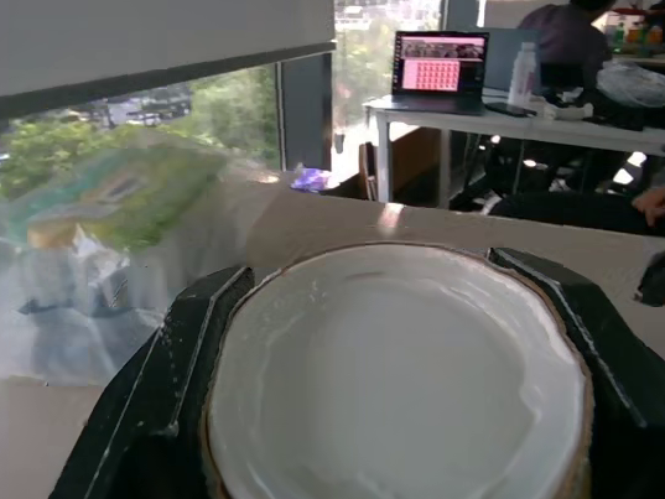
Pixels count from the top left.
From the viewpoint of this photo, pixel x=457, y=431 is 6.3 cm away.
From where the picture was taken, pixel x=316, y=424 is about 6.6 cm away.
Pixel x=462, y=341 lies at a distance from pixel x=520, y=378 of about 1.0 cm.
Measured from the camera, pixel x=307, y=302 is 7.8 cm away.
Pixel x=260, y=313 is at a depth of 7.3 cm.
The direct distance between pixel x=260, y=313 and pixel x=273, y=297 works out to 0.4 cm.
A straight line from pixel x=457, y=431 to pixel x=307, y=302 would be 2.9 cm long.
